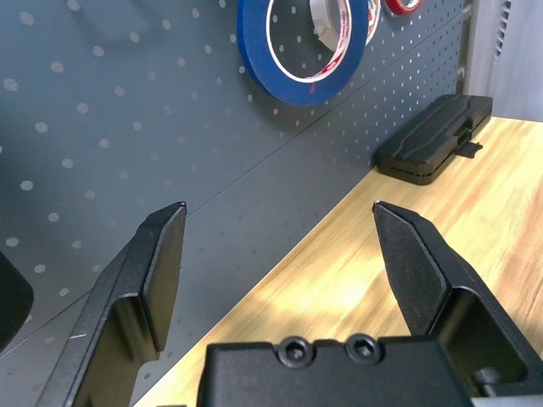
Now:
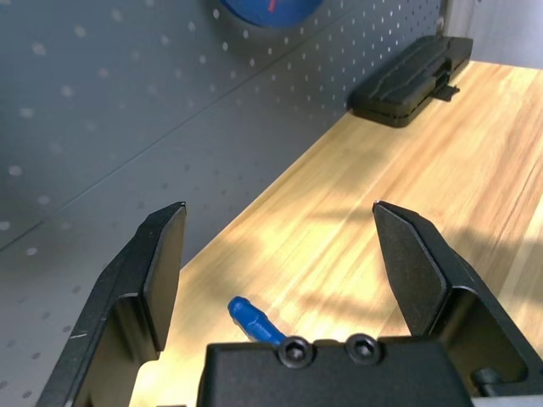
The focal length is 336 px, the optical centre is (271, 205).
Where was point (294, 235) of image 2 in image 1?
[322, 294]
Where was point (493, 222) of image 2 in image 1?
[525, 285]
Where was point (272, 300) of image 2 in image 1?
hidden
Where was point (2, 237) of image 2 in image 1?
[61, 304]
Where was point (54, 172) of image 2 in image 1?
[108, 245]
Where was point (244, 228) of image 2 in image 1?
[273, 286]
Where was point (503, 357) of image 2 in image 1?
on the gripper
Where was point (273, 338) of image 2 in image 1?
hidden
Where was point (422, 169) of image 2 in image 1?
[449, 227]
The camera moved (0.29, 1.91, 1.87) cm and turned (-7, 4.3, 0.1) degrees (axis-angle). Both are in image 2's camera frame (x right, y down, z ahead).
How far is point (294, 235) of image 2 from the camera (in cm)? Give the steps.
In image 1: (322, 294)
Lens distortion: small
With the camera's turn undone = (322, 294) rotated by (7, -4.3, -0.1) degrees = (296, 251)
Shift in y = 251 - 235 = 16 px
Pixels from centre = 251 - 205 = 46 px
Depth = (focal length * move down - pixels from centre * move ahead) / shift = (336 * 1.91 - 46 * 1.87) / 16 = (641.76 - 86.02) / 16 = 555.74 / 16 = 34.7 cm
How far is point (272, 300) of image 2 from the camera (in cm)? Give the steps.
In image 1: hidden, so can't triangulate
Estimated depth ≈ 30.1 cm
